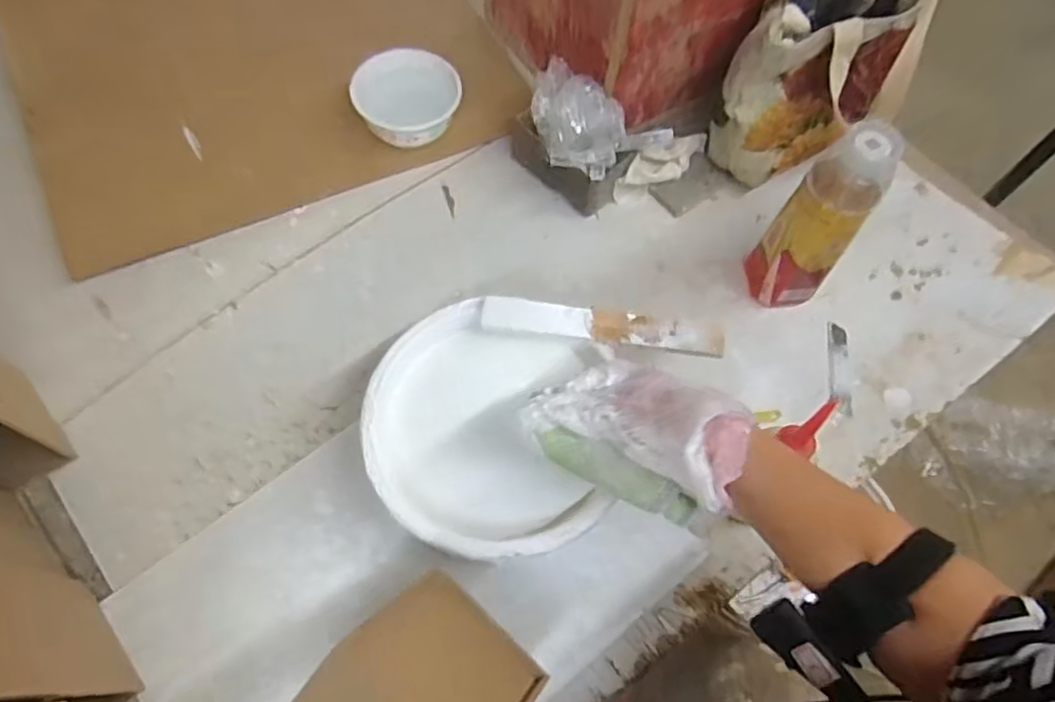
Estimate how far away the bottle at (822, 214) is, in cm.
59.0
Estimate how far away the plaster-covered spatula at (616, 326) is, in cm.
54.6
